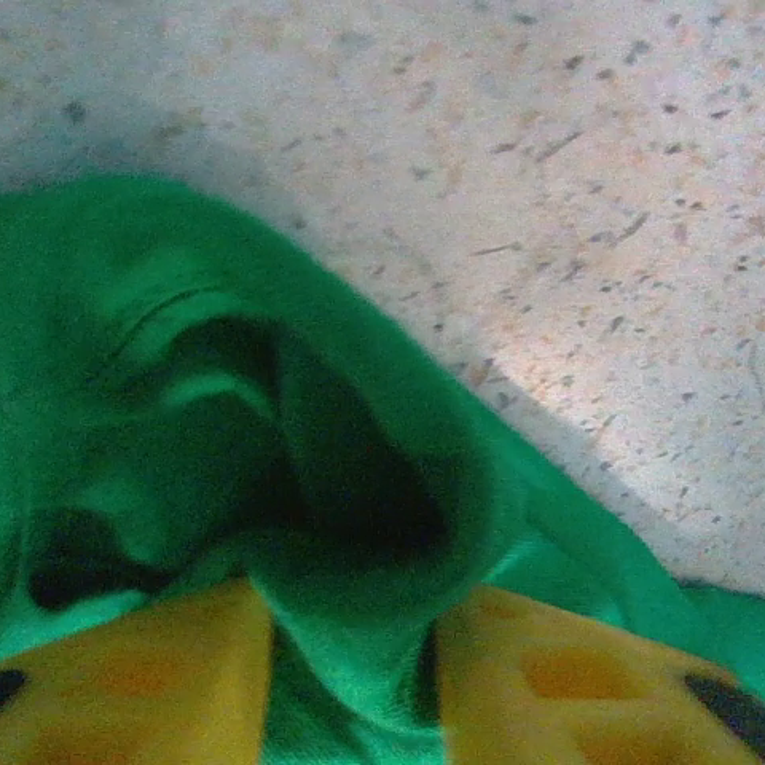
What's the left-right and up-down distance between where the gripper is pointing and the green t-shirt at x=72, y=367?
3 centimeters to the left, 4 centimeters up
